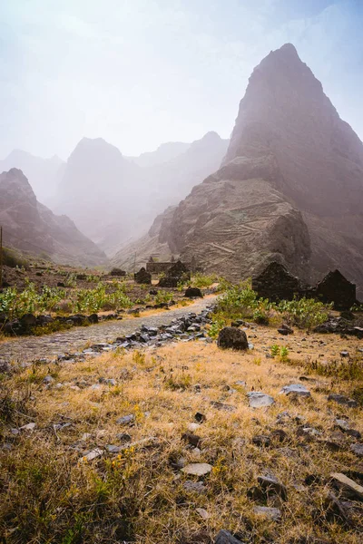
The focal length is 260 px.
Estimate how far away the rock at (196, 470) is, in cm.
228.5
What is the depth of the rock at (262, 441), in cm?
272.7
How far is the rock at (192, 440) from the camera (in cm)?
264.6
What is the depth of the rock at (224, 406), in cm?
348.4
